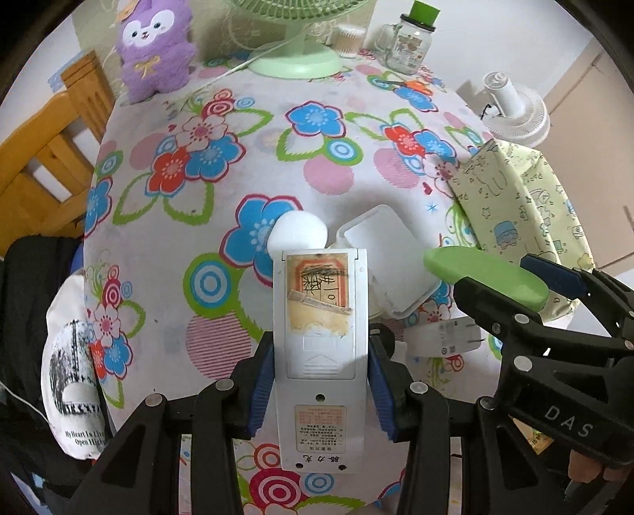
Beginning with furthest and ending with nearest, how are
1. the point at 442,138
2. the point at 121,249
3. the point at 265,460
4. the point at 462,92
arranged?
1. the point at 462,92
2. the point at 442,138
3. the point at 121,249
4. the point at 265,460

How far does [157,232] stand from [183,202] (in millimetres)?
40

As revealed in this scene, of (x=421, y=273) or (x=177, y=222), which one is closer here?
(x=421, y=273)

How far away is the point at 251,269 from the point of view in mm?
203

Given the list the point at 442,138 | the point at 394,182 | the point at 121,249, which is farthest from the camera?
the point at 442,138

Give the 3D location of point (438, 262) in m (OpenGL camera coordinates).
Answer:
(0.072, 0.009, -0.137)

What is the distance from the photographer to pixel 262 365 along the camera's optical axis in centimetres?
9.0

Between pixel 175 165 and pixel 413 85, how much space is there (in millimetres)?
448

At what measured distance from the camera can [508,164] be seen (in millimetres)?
170

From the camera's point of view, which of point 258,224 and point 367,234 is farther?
point 258,224

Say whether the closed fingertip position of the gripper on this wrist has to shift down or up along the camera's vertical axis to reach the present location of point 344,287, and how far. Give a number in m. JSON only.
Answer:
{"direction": "up", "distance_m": 0.030}

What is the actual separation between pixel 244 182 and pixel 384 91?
0.987 feet

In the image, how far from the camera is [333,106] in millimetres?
280

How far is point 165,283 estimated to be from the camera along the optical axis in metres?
0.188

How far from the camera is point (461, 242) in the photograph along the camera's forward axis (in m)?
0.246

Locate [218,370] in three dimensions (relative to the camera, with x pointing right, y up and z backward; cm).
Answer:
(-8.3, -7.7, -17.6)

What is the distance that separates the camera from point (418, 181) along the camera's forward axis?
260 millimetres

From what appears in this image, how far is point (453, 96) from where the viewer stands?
36.7cm

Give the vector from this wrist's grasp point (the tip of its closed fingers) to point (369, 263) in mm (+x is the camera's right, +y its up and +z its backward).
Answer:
(37, 44, -46)

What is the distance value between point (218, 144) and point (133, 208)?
121 mm

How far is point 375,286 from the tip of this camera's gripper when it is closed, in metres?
0.070

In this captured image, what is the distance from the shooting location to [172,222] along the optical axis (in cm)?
20.4

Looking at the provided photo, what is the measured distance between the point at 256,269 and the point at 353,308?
12.2cm

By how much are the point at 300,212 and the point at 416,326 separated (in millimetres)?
143

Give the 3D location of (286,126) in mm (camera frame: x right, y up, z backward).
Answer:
(-40, 183, -256)

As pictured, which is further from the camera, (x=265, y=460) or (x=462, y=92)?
(x=462, y=92)

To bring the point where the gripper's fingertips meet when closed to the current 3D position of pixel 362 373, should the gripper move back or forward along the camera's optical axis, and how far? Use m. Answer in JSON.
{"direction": "back", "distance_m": 0.029}
